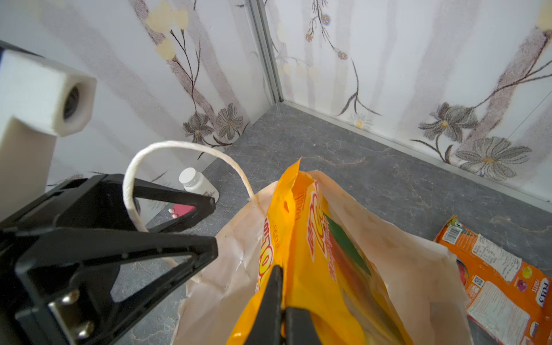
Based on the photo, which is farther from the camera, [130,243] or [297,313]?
[130,243]

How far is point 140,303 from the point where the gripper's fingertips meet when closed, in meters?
0.09

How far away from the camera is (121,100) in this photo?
16.03 inches

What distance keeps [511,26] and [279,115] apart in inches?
20.08

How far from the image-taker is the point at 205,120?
57.1 centimetres

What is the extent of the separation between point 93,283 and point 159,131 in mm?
465

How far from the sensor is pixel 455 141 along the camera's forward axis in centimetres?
43.4

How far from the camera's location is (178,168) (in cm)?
56.8

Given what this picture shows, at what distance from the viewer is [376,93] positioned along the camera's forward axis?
486mm

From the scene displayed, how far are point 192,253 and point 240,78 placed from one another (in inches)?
22.33

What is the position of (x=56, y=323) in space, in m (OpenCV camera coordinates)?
(-0.101, 0.066, 0.087)

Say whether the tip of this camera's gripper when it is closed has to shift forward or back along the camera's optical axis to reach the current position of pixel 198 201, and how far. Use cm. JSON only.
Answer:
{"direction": "forward", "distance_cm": 7.7}

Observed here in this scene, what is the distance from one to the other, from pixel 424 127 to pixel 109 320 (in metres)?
0.58

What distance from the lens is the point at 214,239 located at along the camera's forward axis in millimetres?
129

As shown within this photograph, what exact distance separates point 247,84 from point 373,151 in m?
0.42

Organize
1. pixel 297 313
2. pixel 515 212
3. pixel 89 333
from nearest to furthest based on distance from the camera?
pixel 297 313 → pixel 89 333 → pixel 515 212

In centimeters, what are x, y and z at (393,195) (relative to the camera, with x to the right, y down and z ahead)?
(24.3, 6.1, 43.2)

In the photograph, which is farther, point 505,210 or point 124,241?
point 505,210

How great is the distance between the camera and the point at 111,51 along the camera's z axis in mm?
367

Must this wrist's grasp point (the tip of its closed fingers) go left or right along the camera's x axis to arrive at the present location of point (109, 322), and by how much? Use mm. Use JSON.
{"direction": "left", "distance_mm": 92}

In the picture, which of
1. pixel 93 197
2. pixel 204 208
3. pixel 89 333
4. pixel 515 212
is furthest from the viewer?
pixel 515 212

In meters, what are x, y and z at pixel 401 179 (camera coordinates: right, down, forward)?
(0.270, 0.029, 0.449)

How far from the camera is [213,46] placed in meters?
0.50

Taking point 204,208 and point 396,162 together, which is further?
point 396,162

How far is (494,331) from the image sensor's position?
27.8 centimetres

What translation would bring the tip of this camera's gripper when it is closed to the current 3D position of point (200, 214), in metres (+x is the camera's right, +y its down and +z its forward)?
(-0.074, -0.009, 0.082)

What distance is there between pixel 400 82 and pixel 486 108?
157 mm
